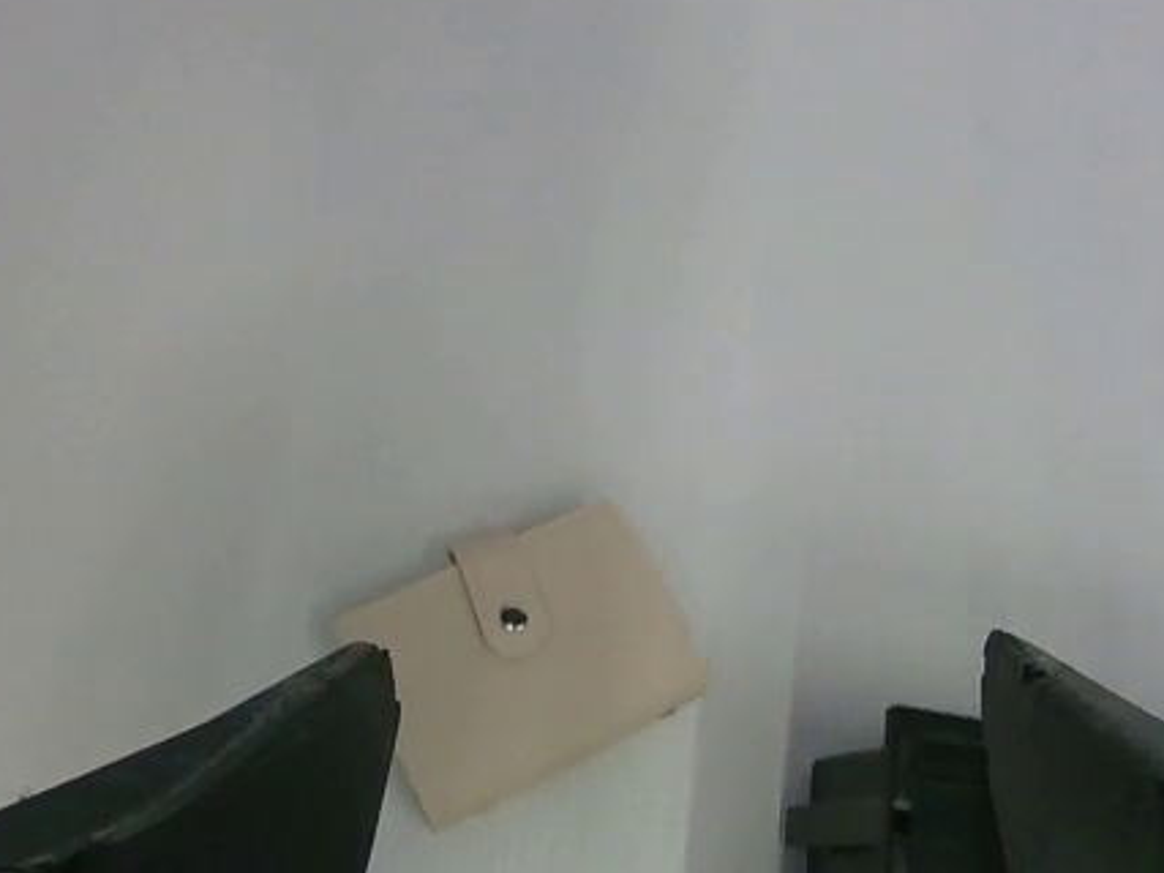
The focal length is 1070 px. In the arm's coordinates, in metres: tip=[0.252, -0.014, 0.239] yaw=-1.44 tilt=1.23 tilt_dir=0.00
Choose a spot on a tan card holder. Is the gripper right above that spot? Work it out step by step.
Tan card holder: at (543, 647)
Spot straight below the gripper: (470, 795)
Offset right in the picture: about 0.021 m
Offset up in the picture: about 0.049 m
Picture right, in the arm's axes = (cos(yaw), sin(yaw)) = (cos(-1.44), sin(-1.44)) = (0.130, -0.991)
Picture up, in the arm's axes = (-sin(yaw), cos(yaw)) = (0.991, 0.130)
Move = offset right * picture right + offset up * picture up = 0.021 * (0.130, -0.991) + 0.049 * (0.991, 0.130) = (0.051, -0.014) m
New position = tip + move = (0.252, -0.014) + (0.051, -0.014) = (0.303, -0.028) m
Distance to move = sqrt(0.051^2 + (-0.014)^2) = 0.053 m
Lined up (within 0.02 m)? 0.053 >= 0.02, so no
